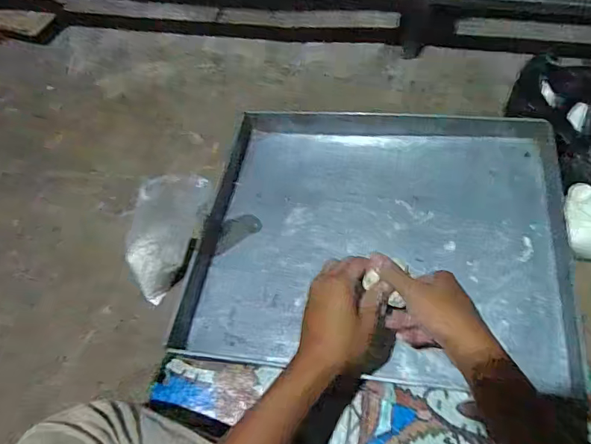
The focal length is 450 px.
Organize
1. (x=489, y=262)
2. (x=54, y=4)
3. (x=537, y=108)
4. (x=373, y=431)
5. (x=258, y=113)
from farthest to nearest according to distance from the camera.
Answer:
(x=54, y=4) → (x=258, y=113) → (x=537, y=108) → (x=489, y=262) → (x=373, y=431)

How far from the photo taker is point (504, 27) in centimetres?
87.9

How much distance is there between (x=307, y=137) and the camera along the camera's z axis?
30.25 inches

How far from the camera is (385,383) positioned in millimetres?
564

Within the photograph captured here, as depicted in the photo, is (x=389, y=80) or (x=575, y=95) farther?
(x=389, y=80)

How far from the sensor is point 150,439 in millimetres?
460

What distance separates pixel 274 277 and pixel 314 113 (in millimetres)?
303

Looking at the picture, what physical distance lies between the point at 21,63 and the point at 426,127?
2.788ft

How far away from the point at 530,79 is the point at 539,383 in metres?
0.470

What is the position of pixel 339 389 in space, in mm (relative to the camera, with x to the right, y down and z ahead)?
(57, 207, 566)

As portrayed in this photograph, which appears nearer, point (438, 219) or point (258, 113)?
point (438, 219)

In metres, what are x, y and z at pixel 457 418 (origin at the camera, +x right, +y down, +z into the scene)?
(0.195, 0.234, 0.531)

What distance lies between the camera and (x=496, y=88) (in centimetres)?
78.3

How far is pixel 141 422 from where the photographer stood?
47.0cm

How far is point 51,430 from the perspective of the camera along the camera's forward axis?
1.492 ft

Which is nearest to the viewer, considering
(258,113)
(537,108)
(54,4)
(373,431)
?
(373,431)

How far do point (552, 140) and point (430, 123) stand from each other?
19.2 centimetres

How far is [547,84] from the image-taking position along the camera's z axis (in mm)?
680

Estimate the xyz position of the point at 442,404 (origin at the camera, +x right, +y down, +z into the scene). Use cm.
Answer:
(18.0, 22.0, 54.2)

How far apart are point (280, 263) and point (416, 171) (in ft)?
0.863

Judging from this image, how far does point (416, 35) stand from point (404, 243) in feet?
1.597

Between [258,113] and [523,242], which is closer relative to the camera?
[523,242]

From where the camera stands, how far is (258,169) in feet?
2.485
